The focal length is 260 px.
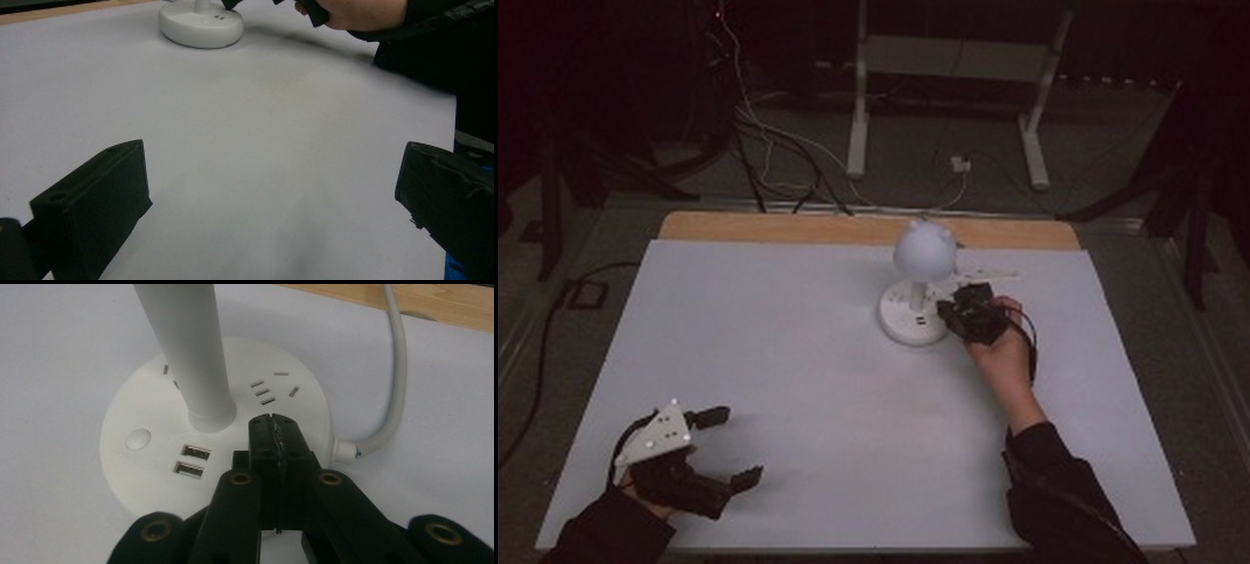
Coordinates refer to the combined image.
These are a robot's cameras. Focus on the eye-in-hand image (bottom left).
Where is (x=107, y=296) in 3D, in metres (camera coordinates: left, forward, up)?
(0.132, 0.245, 0.121)

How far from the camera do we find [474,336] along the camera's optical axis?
192 mm

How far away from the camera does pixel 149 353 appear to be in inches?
7.89

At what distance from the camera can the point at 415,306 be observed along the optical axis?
0.798 feet

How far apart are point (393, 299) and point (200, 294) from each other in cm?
20.2

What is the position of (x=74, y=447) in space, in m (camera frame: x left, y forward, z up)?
(0.107, 0.160, -0.015)

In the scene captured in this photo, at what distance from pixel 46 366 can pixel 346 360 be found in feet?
0.742

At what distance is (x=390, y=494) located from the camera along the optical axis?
135mm

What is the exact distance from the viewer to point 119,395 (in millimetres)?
142

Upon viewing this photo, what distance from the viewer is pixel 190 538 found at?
0.061m

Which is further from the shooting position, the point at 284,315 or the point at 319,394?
the point at 284,315

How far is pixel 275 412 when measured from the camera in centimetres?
13.0

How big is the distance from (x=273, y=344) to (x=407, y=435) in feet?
0.362

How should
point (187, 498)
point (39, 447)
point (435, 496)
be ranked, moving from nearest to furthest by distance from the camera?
point (187, 498) → point (435, 496) → point (39, 447)

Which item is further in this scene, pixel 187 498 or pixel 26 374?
pixel 26 374

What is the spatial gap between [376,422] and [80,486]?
17.7 centimetres

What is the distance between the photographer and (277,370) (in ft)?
0.475
